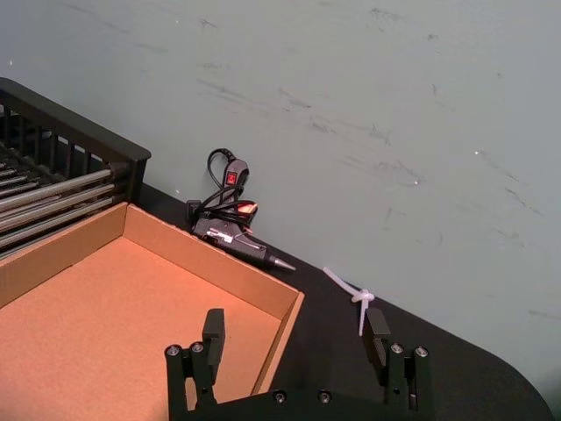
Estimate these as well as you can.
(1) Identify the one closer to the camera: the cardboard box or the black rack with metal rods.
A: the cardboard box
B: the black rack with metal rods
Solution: A
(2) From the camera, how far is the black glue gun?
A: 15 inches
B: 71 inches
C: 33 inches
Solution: A
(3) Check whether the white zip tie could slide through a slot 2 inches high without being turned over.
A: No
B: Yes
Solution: B
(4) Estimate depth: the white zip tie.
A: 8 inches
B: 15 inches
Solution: B
